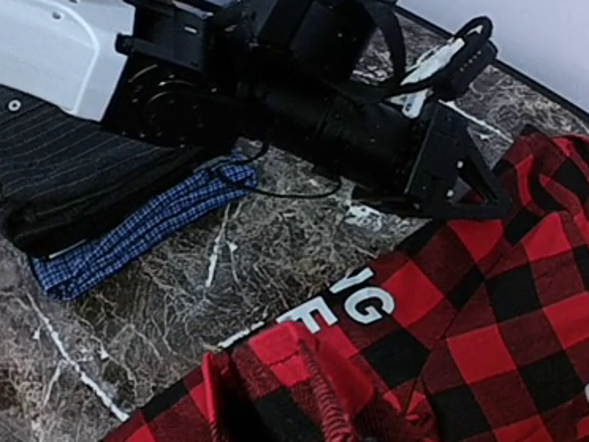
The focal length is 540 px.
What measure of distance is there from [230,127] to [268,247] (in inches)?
6.52

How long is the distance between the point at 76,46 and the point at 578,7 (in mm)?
450

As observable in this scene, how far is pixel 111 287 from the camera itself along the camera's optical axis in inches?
17.54

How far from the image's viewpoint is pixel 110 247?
1.453 ft

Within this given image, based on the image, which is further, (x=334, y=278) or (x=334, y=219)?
(x=334, y=219)

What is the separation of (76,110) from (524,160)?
332 millimetres

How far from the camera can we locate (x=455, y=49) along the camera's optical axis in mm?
353

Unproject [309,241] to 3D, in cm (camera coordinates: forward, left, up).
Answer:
(44.7, -1.2, -1.7)

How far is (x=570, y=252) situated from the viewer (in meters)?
0.385

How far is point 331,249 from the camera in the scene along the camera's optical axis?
1.443 feet

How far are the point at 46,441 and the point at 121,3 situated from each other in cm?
31.7

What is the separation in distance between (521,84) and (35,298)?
1.721 feet

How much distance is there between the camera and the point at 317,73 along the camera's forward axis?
30.2 centimetres

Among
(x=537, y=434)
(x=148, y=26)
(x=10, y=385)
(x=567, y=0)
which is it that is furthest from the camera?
(x=567, y=0)

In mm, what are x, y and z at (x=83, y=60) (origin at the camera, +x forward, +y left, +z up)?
(256, 110, 80)

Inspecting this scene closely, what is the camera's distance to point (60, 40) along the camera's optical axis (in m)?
0.247

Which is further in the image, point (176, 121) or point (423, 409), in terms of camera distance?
point (423, 409)

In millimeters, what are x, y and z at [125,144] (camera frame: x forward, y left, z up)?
(432, 140, 61)

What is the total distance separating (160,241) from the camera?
46.8 cm

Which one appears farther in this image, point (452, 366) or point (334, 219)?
point (334, 219)

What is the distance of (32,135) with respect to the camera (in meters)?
0.426

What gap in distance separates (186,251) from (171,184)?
58 mm

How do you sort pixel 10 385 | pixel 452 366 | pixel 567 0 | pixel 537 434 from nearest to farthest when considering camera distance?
pixel 537 434, pixel 452 366, pixel 10 385, pixel 567 0
